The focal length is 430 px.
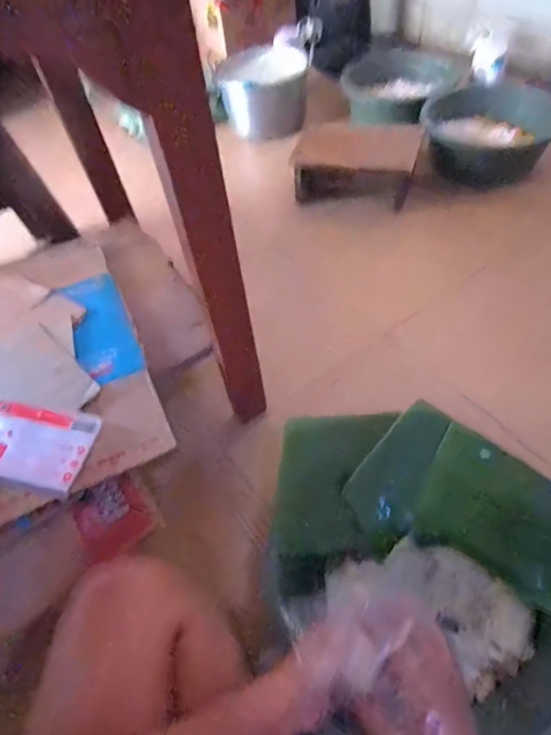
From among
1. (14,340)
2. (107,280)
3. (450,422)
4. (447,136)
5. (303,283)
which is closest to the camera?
(450,422)

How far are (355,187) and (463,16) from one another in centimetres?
107.2

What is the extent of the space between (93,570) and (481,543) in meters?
0.480

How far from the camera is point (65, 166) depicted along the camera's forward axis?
1.251m

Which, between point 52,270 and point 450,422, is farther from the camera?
point 52,270

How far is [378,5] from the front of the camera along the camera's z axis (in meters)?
1.667

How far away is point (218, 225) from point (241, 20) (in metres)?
1.414

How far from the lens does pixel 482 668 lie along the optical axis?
1.721 ft

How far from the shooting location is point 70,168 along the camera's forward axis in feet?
4.142

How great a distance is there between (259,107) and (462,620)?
1489 mm

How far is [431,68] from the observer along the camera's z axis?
135.2 centimetres

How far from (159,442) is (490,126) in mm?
1227

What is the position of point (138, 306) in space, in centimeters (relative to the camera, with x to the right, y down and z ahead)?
(-26.9, -12.0, 84.9)

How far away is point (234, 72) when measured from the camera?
1.398 metres

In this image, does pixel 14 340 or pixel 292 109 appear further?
pixel 292 109

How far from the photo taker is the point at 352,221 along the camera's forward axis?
1.143 meters

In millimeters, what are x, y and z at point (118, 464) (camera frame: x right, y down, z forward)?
(-189, 117, 518)

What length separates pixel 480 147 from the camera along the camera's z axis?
1.212 metres

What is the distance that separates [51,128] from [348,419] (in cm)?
112.6

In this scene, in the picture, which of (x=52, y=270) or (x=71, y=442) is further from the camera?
(x=52, y=270)

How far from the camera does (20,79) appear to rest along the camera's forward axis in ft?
3.240

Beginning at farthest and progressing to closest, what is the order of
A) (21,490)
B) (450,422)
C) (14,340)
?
1. (14,340)
2. (450,422)
3. (21,490)

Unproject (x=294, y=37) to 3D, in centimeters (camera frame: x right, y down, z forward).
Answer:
(6.3, -111.7, 145.7)
